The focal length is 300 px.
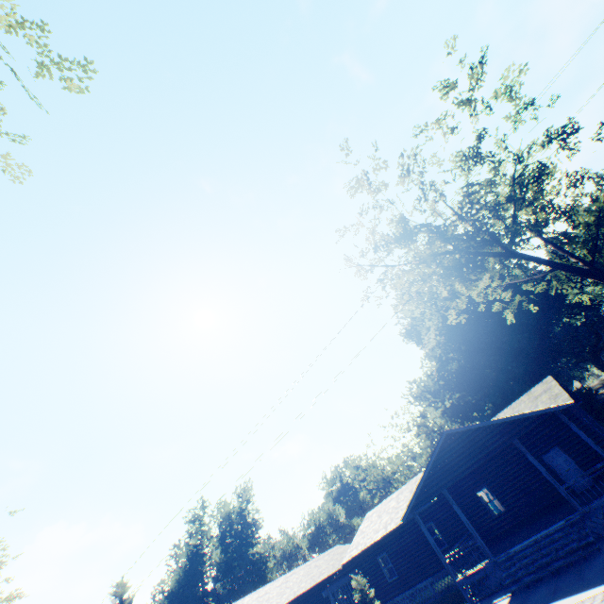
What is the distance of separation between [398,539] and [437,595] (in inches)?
143

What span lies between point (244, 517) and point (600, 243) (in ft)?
297

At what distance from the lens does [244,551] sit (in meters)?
77.6

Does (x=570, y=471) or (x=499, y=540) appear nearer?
(x=570, y=471)

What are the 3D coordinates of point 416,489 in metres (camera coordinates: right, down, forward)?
(6.82, 11.15, 17.97)

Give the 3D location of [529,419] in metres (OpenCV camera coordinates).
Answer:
(11.72, 6.04, 15.52)

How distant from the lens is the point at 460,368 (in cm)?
3828

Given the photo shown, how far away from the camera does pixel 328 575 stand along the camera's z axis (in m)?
30.4

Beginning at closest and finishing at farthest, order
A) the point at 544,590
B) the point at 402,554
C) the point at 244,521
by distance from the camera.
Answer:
the point at 544,590
the point at 402,554
the point at 244,521

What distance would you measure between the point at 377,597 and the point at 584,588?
18.8 metres

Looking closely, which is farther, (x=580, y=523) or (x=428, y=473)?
(x=428, y=473)

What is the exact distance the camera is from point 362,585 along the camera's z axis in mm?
16312

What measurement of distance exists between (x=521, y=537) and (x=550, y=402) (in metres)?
8.05

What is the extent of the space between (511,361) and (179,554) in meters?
86.4

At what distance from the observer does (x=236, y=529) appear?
70.9 metres

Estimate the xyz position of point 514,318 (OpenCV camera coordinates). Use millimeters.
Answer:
(28276, 2194, 40125)

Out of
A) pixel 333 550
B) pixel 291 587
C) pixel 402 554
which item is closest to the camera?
pixel 402 554

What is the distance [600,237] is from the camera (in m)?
48.8

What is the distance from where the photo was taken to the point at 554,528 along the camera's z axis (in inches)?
539

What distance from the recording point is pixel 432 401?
38.0 m

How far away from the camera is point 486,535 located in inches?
773

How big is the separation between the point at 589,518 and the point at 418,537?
12.5 m

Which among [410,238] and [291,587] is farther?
[291,587]
